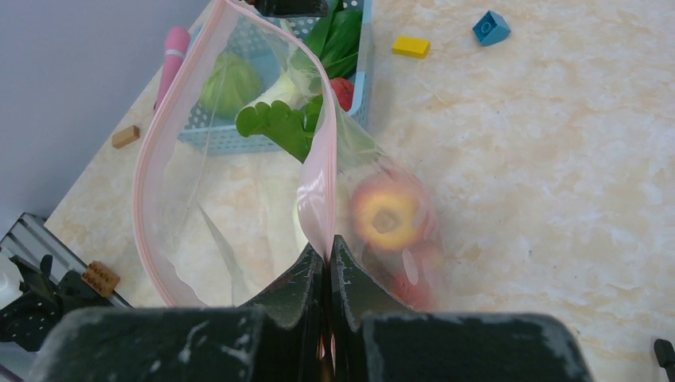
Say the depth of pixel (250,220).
approx. 19.2 inches
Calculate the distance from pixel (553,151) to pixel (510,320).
approx. 17.1 inches
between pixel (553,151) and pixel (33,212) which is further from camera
pixel (33,212)
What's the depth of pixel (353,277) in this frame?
approx. 3.8 inches
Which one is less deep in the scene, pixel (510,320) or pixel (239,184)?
pixel (510,320)
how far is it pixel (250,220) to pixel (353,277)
approx. 16.2 inches
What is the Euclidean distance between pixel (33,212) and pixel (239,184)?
approx. 18.4 inches
